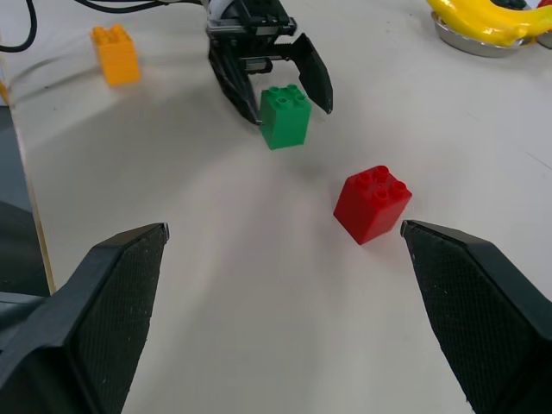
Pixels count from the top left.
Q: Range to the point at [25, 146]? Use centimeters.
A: About 25.9 centimeters from the camera.
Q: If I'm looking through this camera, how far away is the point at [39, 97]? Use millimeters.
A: The camera is 298 millimeters from the point at [39, 97].
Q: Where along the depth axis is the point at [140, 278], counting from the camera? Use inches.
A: Depth: 3.2 inches.
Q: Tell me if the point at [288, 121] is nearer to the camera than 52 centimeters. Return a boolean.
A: true
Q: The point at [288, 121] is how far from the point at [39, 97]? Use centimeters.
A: I get 22.2 centimeters.
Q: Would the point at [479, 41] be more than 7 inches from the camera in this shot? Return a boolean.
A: true
